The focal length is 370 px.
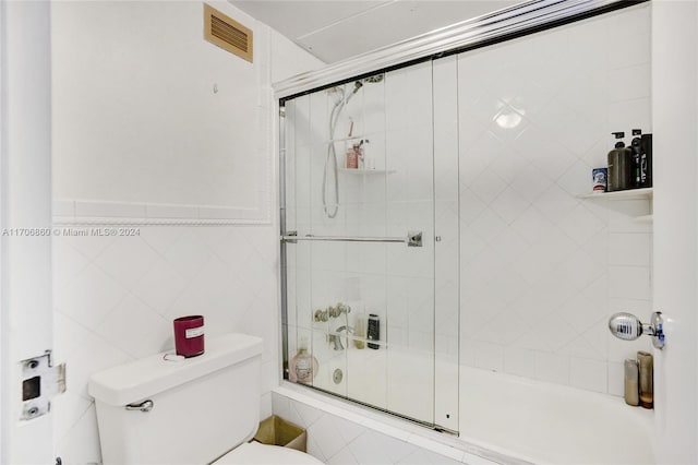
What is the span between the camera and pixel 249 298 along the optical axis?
167 cm

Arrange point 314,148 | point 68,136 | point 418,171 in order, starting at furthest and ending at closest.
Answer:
point 314,148 → point 418,171 → point 68,136

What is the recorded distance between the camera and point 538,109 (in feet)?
5.97

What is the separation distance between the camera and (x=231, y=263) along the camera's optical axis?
1587 mm

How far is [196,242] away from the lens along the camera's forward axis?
1446mm

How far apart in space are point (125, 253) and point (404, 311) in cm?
102

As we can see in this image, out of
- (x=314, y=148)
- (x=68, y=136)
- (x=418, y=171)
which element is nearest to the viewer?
(x=68, y=136)

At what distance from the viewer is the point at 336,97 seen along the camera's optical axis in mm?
1613

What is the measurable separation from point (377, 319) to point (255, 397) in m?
0.57

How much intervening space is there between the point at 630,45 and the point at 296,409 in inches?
86.1

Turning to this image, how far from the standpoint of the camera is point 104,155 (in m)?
1.17

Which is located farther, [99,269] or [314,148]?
[314,148]

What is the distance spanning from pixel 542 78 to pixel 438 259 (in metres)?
1.13

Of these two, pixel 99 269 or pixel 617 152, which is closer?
pixel 99 269

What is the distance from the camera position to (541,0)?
1.12 m

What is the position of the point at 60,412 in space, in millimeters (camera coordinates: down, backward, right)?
(530, -1083, -852)

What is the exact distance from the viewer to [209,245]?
1.50 meters

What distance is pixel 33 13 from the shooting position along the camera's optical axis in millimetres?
403

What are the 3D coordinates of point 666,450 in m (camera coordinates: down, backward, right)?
(0.40, -0.67, 0.58)

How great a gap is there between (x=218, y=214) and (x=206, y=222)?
0.07 m

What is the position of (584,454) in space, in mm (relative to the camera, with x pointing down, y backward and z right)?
(948, -1566, 1004)

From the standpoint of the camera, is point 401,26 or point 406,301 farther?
point 401,26

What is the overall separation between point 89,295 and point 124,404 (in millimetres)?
349
